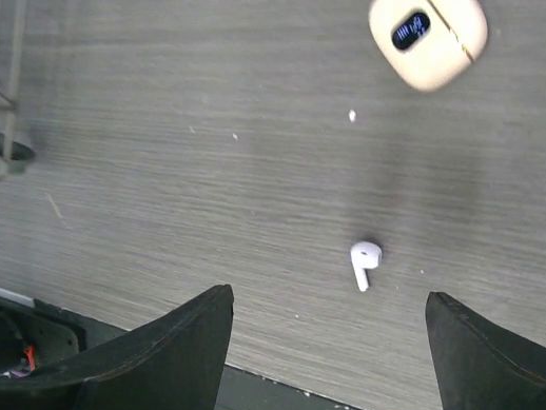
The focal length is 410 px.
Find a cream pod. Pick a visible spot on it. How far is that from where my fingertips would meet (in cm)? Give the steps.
Where the fingertips would meet: pixel (327, 302), depth: about 14.9 cm
Cream pod: pixel (431, 39), depth: about 18.3 cm
Ahead = object depth - fingertip depth = 18.3 - 14.9 = 3.4 cm
Right of the fingertips: about 4.6 cm
Down from the fingertips: about -11.3 cm
Straight-line distance = sqrt(ahead^2 + right^2 + down^2) = sqrt(3.4^2 + 4.6^2 + (-11.3)^2) = 12.7 cm
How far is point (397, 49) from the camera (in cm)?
19.0
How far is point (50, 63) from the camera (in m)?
0.31
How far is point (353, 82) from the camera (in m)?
0.23
